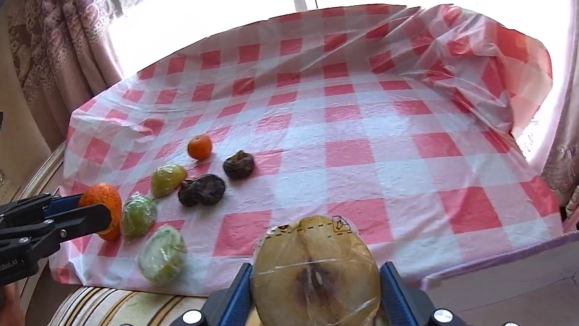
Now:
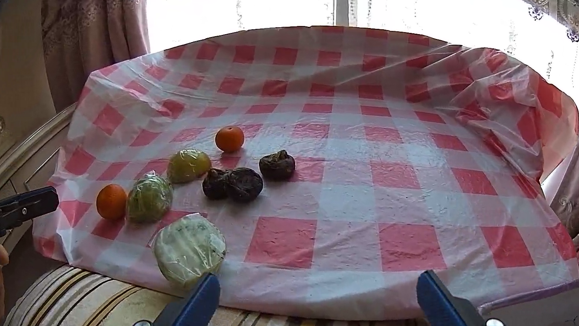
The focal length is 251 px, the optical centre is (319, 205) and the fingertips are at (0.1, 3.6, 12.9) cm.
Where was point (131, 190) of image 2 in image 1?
[122, 211]
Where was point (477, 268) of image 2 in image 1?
[429, 237]
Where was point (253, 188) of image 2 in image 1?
[216, 191]
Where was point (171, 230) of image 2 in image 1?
[151, 241]
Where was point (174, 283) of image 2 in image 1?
[154, 284]
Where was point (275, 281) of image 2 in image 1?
[234, 270]
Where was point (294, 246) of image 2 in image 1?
[251, 237]
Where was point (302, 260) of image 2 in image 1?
[256, 248]
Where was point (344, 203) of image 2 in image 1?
[297, 189]
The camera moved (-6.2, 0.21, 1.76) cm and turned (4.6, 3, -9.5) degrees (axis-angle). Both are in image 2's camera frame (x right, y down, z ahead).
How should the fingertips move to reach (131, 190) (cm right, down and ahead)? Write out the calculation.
Match in image 1: (122, 211)
Lens distortion: too large to triangulate
Estimated depth ≈ 22.7 cm
Right of the camera ≈ -21.4 cm
Down from the camera ≈ -1.7 cm
From the fingertips = (right, down, depth) - fingertips = (-21.4, -1.7, 22.7) - (0.1, 3.6, 12.9) = (-21.5, -5.3, 9.8) cm
If I closed now, would that point be between the fingertips? no
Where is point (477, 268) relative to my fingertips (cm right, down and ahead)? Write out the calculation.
Match in image 1: (429, 237)
Lens distortion: too large to triangulate
Estimated depth ≈ 18.5 cm
Right of the camera ≈ 14.1 cm
Down from the camera ≈ 5.6 cm
From the fingertips = (right, down, depth) - fingertips = (14.1, 5.6, 18.5) - (0.1, 3.6, 12.9) = (14.0, 2.0, 5.6) cm
If I closed now, would that point be between the fingertips? no
